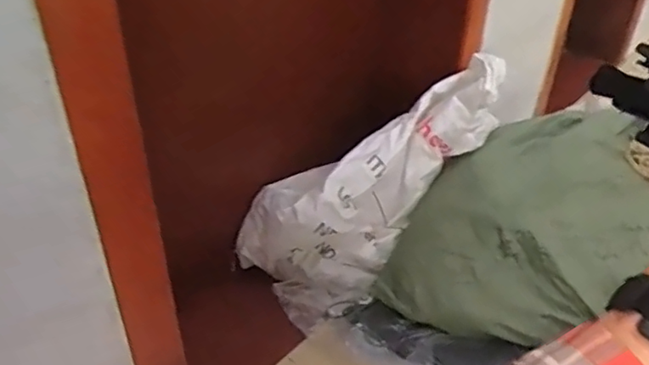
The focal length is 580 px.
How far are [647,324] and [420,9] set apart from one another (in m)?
0.881

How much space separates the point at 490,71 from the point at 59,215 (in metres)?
0.816

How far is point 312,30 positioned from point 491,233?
1.952 feet

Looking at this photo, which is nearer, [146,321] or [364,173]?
[146,321]

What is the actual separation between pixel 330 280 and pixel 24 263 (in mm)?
707

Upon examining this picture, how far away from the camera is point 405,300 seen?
120.6 centimetres

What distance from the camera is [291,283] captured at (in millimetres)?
1277

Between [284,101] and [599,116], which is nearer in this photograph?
[284,101]

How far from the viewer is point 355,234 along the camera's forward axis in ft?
4.049

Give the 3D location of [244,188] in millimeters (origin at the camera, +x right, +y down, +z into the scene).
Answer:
(-175, 14, 1261)

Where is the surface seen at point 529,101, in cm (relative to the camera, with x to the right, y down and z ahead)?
(60.0, -23.7, 168.8)

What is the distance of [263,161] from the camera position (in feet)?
4.203

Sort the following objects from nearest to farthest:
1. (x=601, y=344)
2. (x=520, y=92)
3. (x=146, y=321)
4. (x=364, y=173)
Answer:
(x=601, y=344)
(x=146, y=321)
(x=364, y=173)
(x=520, y=92)

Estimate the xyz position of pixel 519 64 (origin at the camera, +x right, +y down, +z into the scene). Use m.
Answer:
(0.553, -0.334, 1.637)

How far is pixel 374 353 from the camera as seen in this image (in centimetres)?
117.9

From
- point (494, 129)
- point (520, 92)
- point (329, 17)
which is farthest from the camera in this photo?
point (520, 92)

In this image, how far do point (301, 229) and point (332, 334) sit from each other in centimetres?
22.7

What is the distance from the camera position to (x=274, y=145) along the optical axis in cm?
122.8

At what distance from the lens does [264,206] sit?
1.193 metres

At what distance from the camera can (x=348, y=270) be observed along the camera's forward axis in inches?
50.36

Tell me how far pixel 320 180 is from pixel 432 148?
0.254 m

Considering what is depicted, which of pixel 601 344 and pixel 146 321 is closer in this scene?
pixel 601 344

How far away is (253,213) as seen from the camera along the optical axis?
120.1 cm
